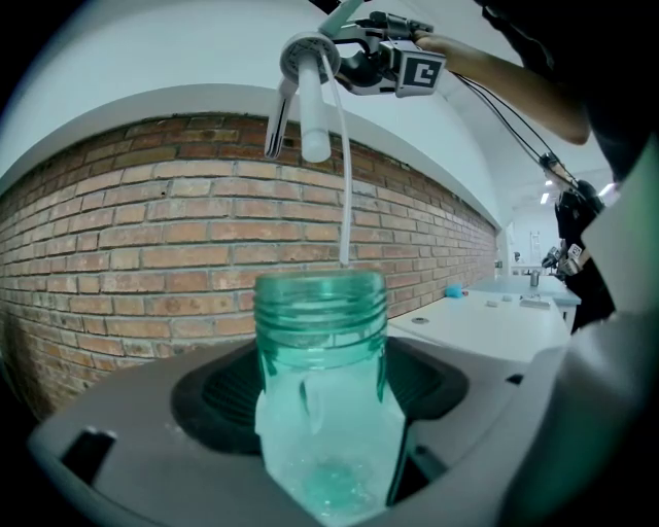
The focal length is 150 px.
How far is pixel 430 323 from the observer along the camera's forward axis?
49.2 cm

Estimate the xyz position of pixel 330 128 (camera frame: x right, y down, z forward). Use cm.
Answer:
(0.1, -44.1, 41.1)

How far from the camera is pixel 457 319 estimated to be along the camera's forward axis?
48.6 centimetres

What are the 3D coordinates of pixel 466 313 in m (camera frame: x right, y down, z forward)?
(0.585, 0.213, 0.520)

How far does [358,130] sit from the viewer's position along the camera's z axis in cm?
41.7

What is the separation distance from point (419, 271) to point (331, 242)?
0.473 meters

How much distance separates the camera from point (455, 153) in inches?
28.73

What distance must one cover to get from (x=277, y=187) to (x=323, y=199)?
0.142m

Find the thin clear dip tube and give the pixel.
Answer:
(347, 186)

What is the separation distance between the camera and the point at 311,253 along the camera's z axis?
436 mm

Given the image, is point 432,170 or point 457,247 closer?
point 432,170

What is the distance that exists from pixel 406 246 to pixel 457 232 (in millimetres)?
668

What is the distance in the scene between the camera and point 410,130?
0.480 meters

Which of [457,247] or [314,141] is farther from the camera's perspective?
[457,247]

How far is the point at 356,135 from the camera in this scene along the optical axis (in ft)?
1.455

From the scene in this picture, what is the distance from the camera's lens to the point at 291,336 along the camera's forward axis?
5.5 centimetres

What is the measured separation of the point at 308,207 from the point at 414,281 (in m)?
0.549

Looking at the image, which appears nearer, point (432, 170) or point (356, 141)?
point (356, 141)
